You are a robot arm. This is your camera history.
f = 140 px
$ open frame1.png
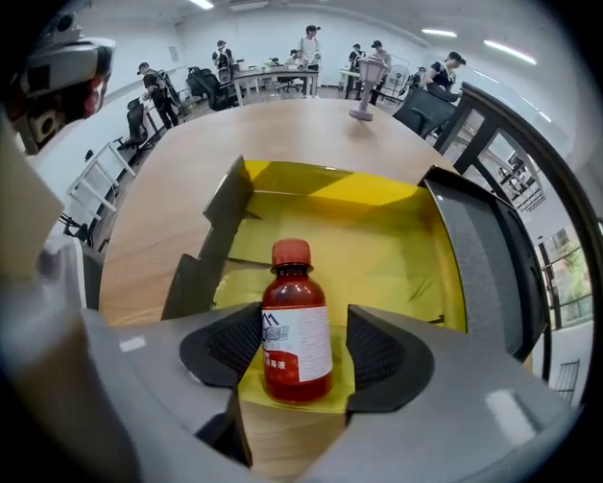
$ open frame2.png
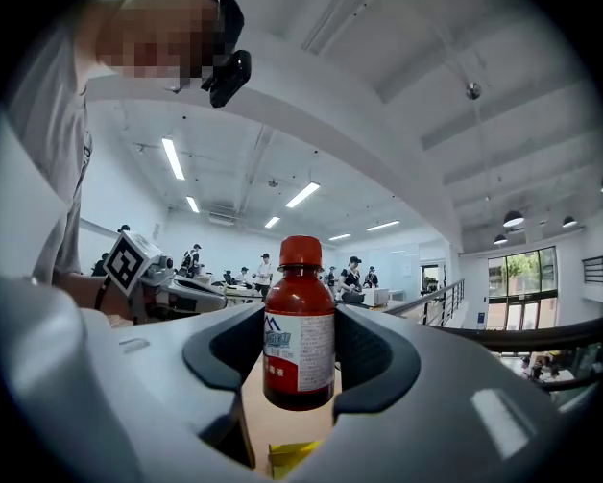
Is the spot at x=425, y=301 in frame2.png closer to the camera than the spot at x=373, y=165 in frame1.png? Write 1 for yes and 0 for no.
0
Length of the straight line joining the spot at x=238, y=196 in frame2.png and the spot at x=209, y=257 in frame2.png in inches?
111.9
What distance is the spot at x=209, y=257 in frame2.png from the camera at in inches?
211.4
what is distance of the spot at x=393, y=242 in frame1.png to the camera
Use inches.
5.9
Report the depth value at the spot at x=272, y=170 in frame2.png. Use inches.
136.4
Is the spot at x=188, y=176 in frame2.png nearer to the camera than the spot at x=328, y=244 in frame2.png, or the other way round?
spot at x=188, y=176 in frame2.png
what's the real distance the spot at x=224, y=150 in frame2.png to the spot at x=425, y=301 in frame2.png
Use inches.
170.8
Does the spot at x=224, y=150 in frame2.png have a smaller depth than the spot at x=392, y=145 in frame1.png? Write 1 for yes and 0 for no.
0
